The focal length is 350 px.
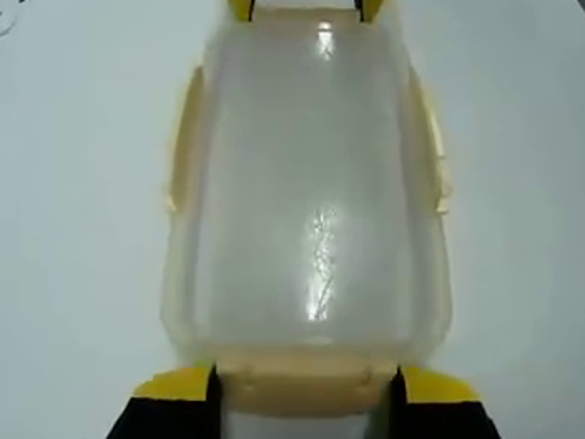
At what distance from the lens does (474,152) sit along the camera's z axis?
155mm

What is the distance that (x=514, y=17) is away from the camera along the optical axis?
19.6 centimetres

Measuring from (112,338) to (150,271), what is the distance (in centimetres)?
3.5

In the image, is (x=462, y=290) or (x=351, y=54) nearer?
(x=462, y=290)

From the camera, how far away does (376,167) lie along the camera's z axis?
0.142 meters

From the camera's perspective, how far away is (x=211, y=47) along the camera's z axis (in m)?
0.181

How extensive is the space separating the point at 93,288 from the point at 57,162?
0.078 m

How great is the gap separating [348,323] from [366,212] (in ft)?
0.142

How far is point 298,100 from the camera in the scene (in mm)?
165

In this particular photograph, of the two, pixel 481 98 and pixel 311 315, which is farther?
pixel 481 98

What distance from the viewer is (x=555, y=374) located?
0.117 m

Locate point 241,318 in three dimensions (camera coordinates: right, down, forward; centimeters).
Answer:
(-1.8, 3.6, 12.2)

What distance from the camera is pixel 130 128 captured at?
6.52 inches

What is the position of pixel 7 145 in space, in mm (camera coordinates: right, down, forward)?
(-186, -45, 169)

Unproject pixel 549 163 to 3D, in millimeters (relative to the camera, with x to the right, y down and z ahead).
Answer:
(140, -29, 153)

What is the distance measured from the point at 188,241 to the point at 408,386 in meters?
0.095

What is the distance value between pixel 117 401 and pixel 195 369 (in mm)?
57

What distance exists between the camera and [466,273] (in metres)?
0.136

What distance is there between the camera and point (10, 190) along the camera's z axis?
0.516 feet

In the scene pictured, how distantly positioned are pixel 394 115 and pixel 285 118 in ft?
0.164

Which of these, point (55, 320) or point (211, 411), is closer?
point (211, 411)

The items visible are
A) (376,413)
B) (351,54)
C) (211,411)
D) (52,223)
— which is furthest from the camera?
(351,54)

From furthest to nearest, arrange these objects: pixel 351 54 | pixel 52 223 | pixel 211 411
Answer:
pixel 351 54 → pixel 52 223 → pixel 211 411
